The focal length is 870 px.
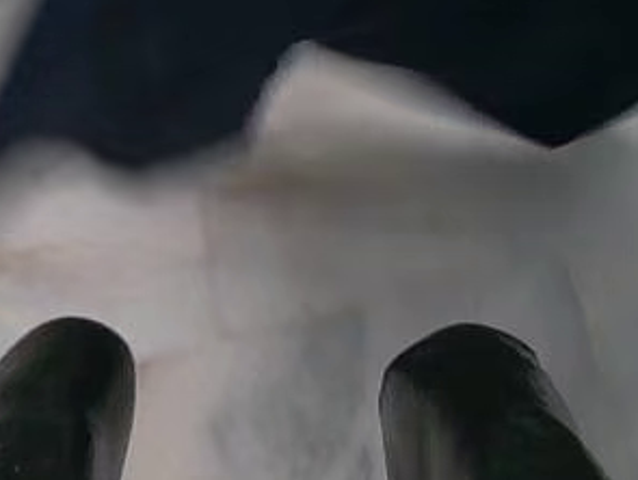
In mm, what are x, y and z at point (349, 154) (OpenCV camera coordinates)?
(27, -81, 874)

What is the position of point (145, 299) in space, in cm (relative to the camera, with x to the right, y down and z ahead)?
(-16.8, 5.8, 83.5)

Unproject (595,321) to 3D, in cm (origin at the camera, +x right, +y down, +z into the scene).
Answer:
(24.0, 7.4, 80.0)

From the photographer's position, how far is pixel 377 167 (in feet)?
2.84

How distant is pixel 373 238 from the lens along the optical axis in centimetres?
83.6

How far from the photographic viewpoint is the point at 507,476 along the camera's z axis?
7.2 centimetres

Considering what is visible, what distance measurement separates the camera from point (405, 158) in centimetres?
86.8

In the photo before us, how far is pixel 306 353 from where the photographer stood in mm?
792

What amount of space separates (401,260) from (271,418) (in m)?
0.19

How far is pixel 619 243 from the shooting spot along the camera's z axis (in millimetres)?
834

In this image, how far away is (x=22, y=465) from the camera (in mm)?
64

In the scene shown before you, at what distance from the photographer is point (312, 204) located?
33.73 inches

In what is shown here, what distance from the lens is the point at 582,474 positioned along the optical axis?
0.07 metres
